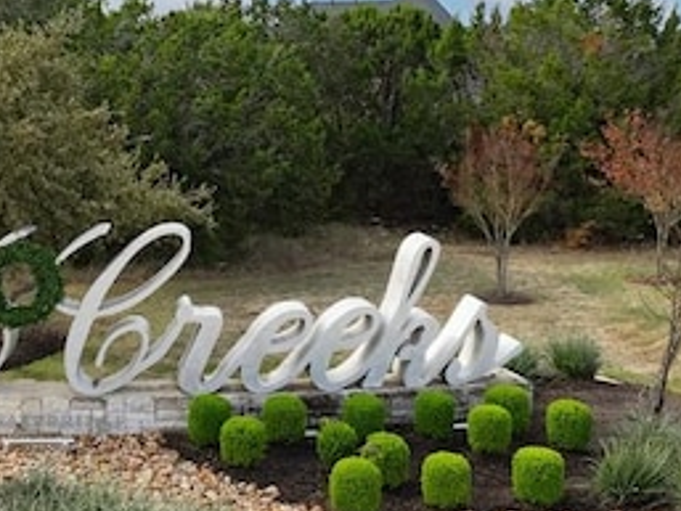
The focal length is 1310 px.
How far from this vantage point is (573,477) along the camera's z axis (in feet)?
37.0

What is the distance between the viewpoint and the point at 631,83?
85.5 ft

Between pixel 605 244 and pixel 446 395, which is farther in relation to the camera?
pixel 605 244

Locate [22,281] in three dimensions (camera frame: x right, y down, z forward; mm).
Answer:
(-4779, 409, 19451)

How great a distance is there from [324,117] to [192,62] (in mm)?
4684

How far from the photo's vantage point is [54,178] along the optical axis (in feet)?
47.6

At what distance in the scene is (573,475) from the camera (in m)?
11.4

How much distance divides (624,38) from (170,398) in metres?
17.6

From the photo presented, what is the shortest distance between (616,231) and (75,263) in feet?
34.7

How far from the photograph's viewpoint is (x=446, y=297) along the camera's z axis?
20.2 m

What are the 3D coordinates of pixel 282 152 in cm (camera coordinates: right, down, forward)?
(-99, -176, 2222)

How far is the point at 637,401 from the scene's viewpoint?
44.6ft

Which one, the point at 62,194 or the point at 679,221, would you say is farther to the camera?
the point at 679,221

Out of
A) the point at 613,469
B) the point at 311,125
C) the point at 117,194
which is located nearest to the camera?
the point at 613,469

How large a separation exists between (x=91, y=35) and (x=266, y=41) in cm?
446

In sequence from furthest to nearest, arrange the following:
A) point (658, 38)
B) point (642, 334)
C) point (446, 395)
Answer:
point (658, 38)
point (642, 334)
point (446, 395)

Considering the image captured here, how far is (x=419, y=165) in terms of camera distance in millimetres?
26863

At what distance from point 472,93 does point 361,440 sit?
56.3 feet

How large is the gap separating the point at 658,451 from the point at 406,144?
16.3m

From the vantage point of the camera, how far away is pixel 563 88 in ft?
84.3

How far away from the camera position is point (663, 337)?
17.7 meters

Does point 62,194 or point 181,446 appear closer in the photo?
point 181,446

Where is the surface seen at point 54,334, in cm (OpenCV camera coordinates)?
(-364, 102, 1655)
